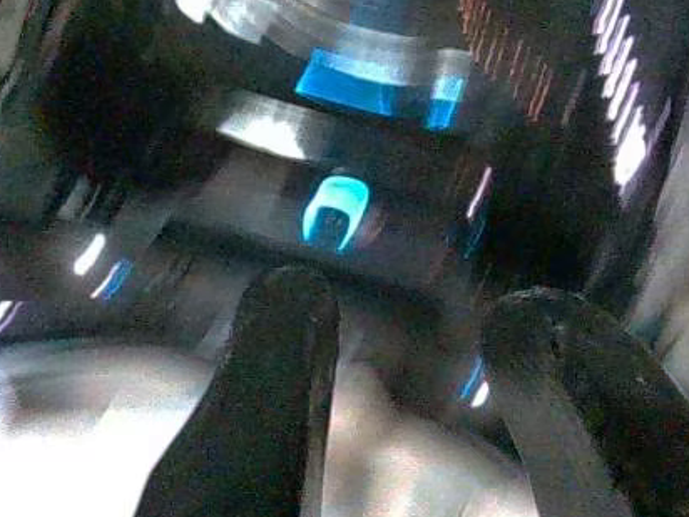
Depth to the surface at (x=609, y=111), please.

The surface at (x=609, y=111) sits about 0.426 m away.

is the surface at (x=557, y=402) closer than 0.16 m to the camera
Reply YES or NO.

YES

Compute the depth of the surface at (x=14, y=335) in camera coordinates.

Roughly 0.397 m.

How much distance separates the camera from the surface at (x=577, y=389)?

Estimated at 0.072 m.

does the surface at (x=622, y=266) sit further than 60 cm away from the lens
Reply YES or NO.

NO

